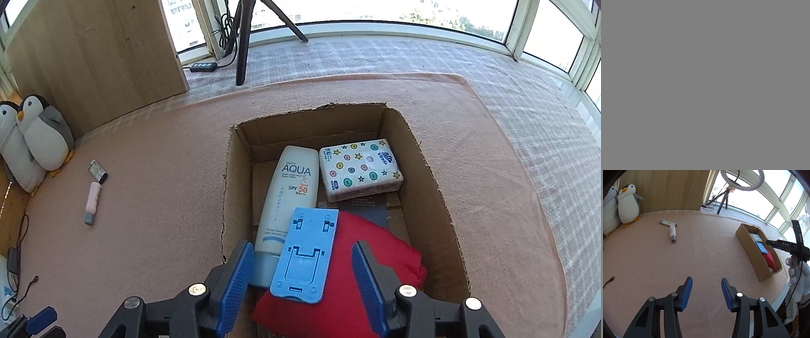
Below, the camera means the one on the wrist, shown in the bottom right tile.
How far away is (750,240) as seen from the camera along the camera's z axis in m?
0.273

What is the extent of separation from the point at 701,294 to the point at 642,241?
25.7 centimetres

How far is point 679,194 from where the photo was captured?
0.975 feet

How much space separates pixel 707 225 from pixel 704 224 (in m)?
0.013

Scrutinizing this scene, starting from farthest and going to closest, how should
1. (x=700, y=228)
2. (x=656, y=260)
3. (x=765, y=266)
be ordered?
1. (x=700, y=228)
2. (x=765, y=266)
3. (x=656, y=260)

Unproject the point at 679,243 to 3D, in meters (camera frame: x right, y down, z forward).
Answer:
(-0.089, -0.046, 0.238)

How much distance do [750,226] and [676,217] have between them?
36.0 centimetres

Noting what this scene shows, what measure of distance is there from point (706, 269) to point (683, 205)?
0.370m

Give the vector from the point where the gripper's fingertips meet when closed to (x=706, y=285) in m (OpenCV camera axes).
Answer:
(-0.001, 0.033, 0.064)

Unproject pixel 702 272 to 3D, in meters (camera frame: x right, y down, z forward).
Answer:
(-0.013, 0.039, 0.209)

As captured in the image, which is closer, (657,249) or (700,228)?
(657,249)

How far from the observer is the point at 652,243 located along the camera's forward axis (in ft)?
0.692

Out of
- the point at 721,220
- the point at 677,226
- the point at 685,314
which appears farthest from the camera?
the point at 721,220

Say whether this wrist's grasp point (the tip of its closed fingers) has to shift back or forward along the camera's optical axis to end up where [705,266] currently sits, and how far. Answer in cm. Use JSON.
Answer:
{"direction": "forward", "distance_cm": 9.1}

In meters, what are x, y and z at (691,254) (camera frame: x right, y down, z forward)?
(-0.044, -0.013, 0.232)

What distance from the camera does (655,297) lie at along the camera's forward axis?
0.141 metres

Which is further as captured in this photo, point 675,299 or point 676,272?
point 676,272

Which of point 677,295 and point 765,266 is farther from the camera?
point 765,266

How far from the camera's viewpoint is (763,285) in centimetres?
24.2

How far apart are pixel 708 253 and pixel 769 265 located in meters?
0.252

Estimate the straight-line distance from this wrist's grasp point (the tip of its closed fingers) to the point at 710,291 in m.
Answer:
0.076

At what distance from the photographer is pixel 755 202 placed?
1.827 ft

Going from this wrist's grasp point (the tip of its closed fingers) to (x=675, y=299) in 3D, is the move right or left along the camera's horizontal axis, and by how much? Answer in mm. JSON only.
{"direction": "left", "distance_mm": 32}

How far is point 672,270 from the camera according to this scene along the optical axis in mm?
189

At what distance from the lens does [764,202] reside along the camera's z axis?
542 millimetres

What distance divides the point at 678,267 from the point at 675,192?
378 mm

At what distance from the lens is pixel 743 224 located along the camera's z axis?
1.036 feet
